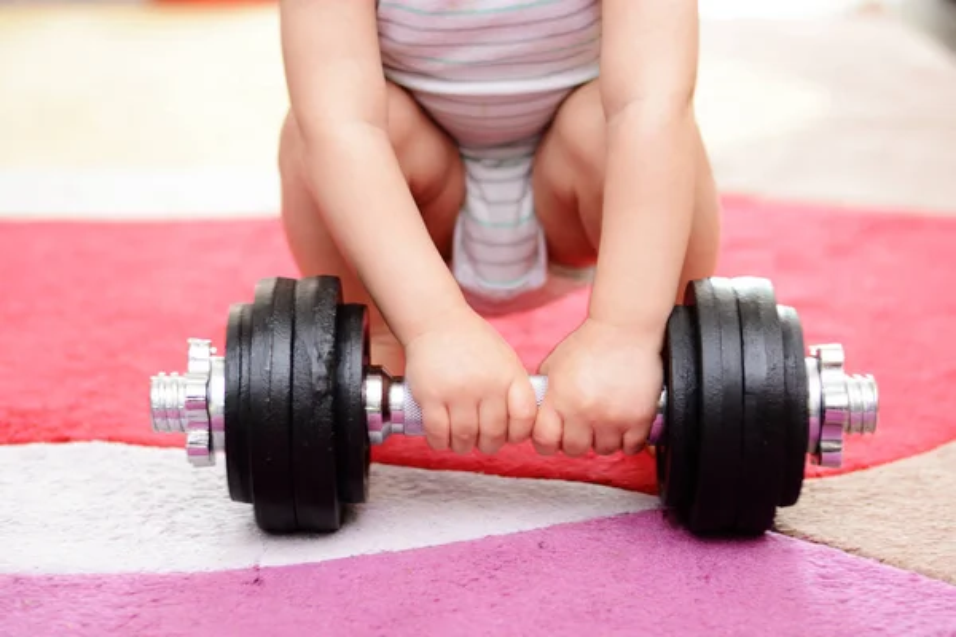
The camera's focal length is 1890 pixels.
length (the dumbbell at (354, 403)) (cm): 39.0
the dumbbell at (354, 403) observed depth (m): 1.017
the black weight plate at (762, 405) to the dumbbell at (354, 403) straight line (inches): 8.6
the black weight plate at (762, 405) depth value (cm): 99.3
